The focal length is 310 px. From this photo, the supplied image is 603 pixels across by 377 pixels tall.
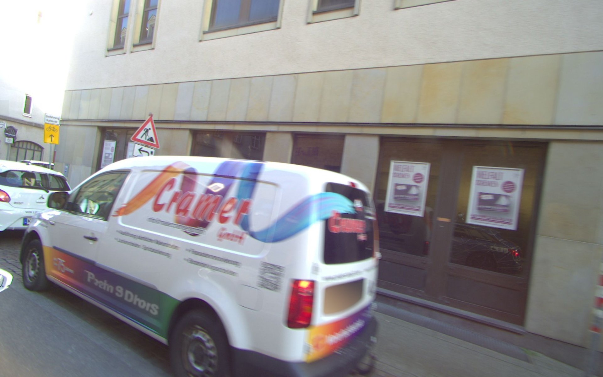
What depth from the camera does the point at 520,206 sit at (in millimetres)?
4404

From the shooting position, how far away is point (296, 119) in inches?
246

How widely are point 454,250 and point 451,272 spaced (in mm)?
333

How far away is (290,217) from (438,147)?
3.85 meters

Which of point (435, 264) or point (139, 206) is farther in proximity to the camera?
point (435, 264)

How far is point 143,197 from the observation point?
116 inches

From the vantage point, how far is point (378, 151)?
5.43m

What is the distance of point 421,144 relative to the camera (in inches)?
204

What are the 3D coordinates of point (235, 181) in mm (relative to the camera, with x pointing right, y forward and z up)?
(-546, 2496, 119)

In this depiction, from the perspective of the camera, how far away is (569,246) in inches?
162

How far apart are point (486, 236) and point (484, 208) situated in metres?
0.40

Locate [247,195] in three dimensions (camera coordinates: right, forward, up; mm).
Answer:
(-428, 2374, 12)

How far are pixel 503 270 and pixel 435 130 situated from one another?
227 centimetres

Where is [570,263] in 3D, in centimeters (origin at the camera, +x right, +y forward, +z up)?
(352, 407, -84)

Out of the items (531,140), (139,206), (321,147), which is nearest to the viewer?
(139,206)

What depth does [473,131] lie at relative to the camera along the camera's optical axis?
15.4 feet

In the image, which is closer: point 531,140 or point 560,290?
point 560,290

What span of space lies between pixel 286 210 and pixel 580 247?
421 cm

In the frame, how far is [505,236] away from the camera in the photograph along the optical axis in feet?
15.0

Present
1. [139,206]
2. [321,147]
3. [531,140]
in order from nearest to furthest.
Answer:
1. [139,206]
2. [531,140]
3. [321,147]

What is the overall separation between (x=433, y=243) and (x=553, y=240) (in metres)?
1.53

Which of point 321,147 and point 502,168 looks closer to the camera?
point 502,168

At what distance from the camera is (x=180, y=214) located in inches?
103
